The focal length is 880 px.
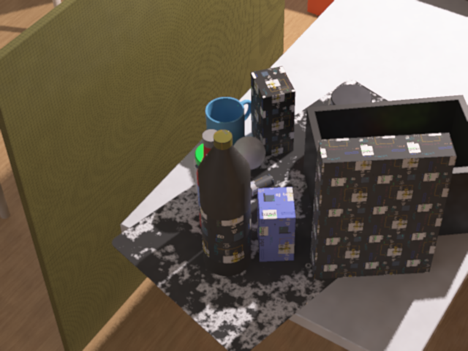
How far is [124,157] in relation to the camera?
6.923 ft

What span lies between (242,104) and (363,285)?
1.513ft

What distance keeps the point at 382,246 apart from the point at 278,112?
0.359 meters

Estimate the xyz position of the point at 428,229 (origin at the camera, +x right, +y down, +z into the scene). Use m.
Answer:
(0.332, 0.092, 1.509)

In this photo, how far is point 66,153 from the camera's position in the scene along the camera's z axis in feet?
6.217

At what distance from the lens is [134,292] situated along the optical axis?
8.002 ft

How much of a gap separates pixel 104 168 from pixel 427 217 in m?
0.848

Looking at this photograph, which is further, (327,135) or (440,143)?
(327,135)

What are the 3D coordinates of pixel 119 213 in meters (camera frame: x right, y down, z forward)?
(-0.285, 0.095, 2.196)

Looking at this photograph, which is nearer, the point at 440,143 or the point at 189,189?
the point at 440,143

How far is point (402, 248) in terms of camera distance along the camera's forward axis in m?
1.543

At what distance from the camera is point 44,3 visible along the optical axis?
338.8 cm

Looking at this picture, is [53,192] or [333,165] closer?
[333,165]

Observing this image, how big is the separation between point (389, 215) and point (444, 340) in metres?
0.956

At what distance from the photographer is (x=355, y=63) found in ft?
6.615

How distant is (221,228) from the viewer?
150.6 cm

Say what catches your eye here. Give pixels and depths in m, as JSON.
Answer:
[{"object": "mug", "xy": [228, 114], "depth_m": 1.856}, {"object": "box", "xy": [276, 224], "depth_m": 1.549}]

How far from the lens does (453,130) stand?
5.624 feet
